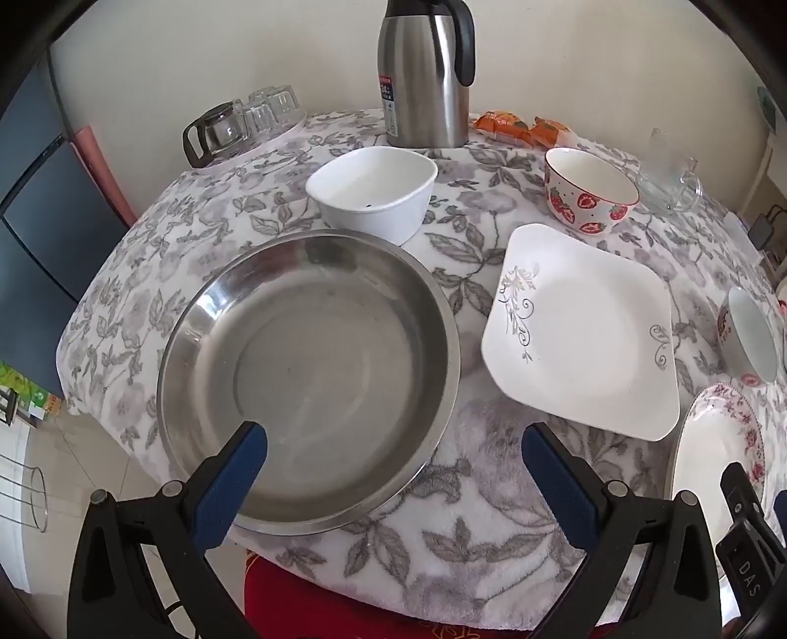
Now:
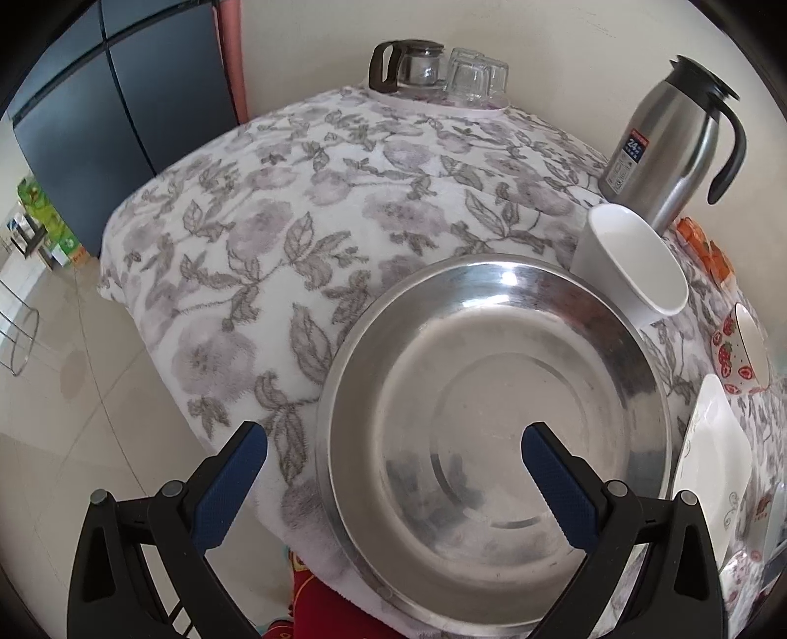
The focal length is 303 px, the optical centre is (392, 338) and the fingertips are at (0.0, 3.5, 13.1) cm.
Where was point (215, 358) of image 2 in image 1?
[127, 403]
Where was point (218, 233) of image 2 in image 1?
[116, 330]
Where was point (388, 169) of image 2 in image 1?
[203, 231]
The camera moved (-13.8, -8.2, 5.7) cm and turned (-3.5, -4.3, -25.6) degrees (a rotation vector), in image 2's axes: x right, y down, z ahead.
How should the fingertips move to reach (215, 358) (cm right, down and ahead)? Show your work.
Same point in image 1: (127, 403)
Lens distortion: too large to triangulate
Depth by eye ≈ 18.2 cm
Right of the camera ≈ -12.1 cm
Down from the camera ≈ 1.4 cm
From the fingertips = (right, down, depth) − fingertips = (-12.1, 1.4, 18.2) − (0.0, 3.5, 13.1) = (-12.1, -2.1, 5.1) cm
Is that point where the fingertips would close? no
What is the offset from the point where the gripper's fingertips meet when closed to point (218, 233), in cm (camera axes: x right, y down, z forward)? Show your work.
Same point in image 1: (116, 330)
Lens distortion: too large to triangulate
Depth by eye ≈ 23.6 cm
Right of the camera ≈ -16.2 cm
Down from the camera ≈ -9.8 cm
From the fingertips = (right, down, depth) − fingertips = (-16.2, -9.8, 23.6) − (0.0, 3.5, 13.1) = (-16.2, -13.3, 10.5) cm
Is that point where the fingertips would close? no
